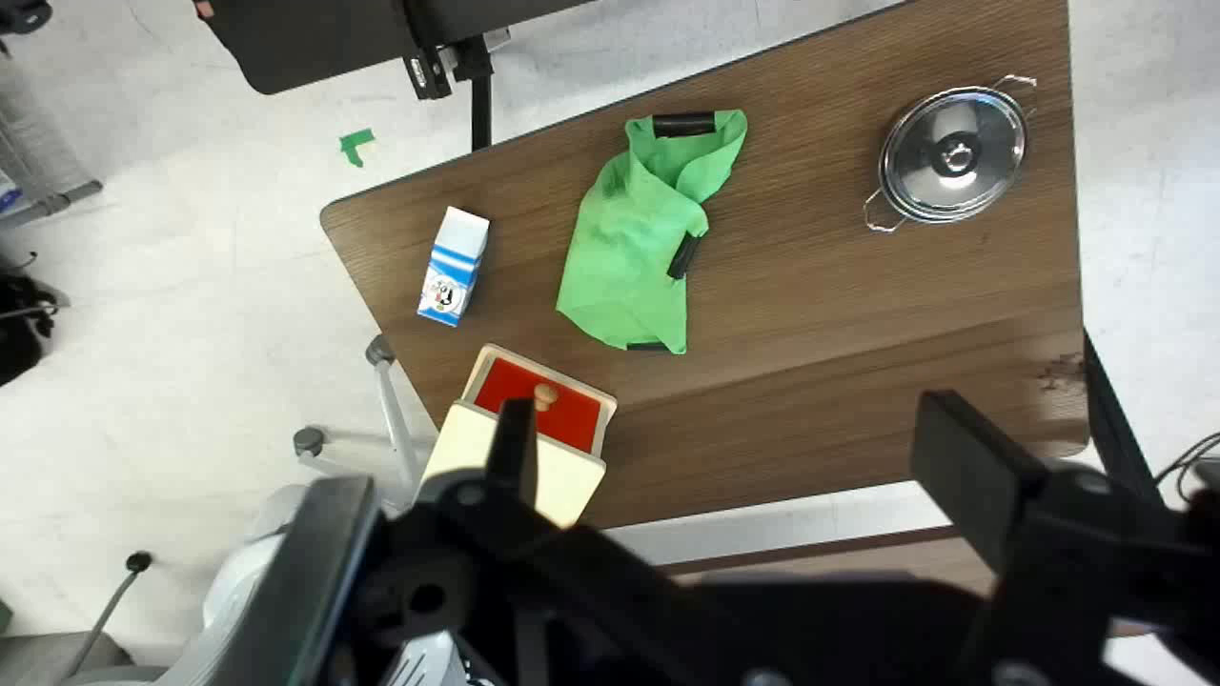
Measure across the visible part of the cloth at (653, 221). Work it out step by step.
Real span: about 10.9 cm
Endpoints: (582, 202), (702, 235)
Span in the image = sqrt((702 - 582)^2 + (235 - 202)^2) = 124 px
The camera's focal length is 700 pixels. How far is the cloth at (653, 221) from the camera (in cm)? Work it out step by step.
Depth = focal length * real span / span in the image = 700 * 10.9 / 124 = 61.5 cm
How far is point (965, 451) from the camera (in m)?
0.136
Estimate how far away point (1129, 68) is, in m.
1.117
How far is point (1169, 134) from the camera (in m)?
1.159
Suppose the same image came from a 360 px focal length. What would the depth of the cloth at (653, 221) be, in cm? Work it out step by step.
Depth = focal length * real span / span in the image = 360 * 10.9 / 124 = 31.6 cm
